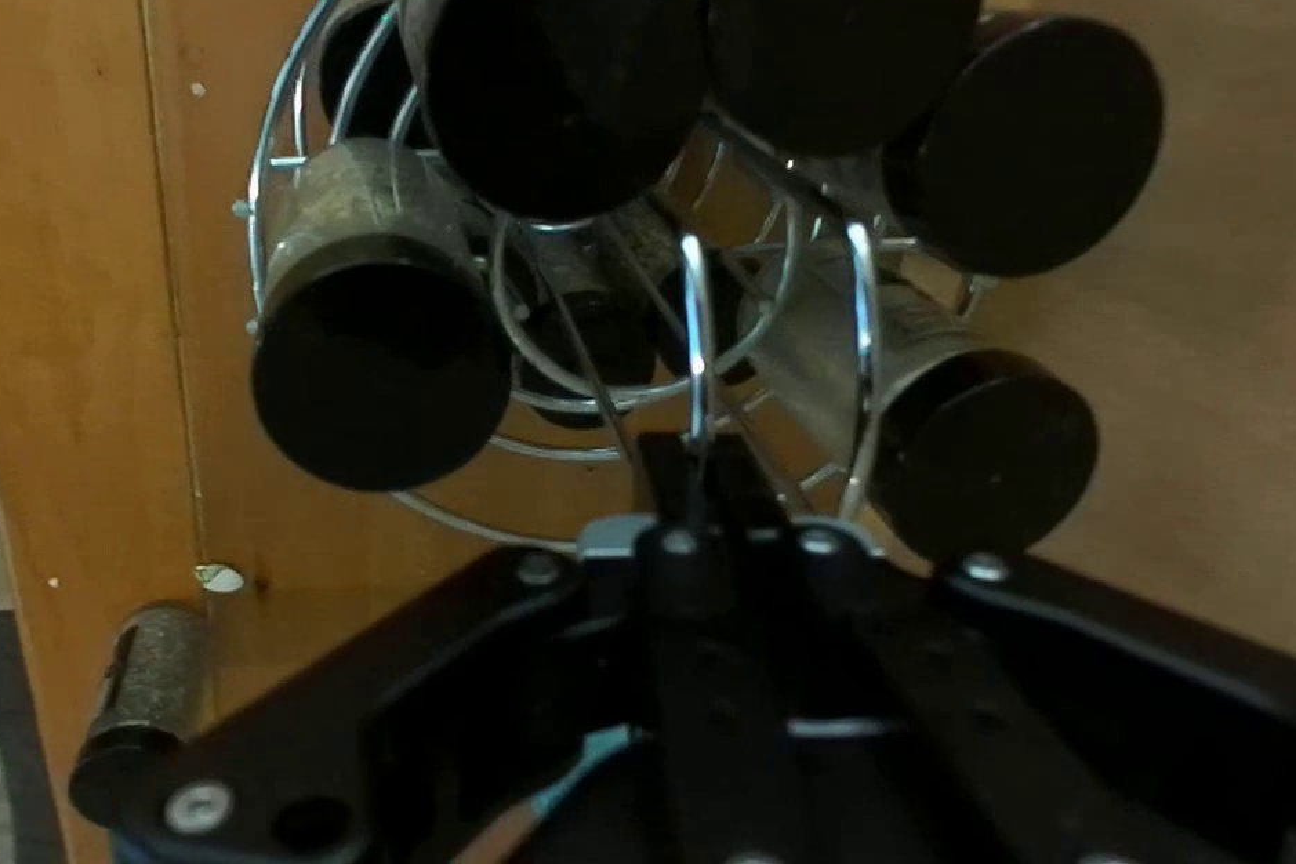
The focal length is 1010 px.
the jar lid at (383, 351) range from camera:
16.4 cm
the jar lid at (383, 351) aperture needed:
4.1 cm
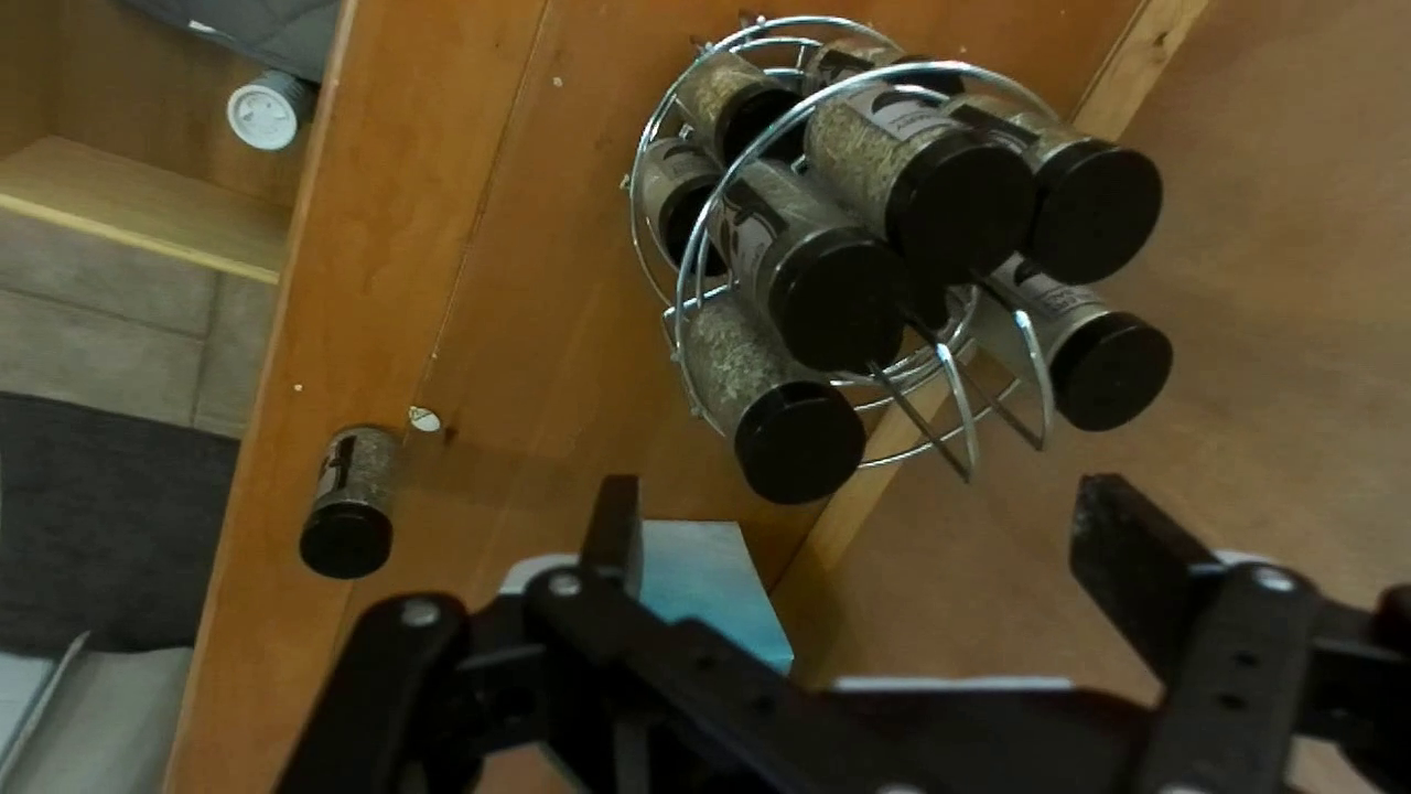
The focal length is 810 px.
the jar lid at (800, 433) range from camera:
25.7 cm
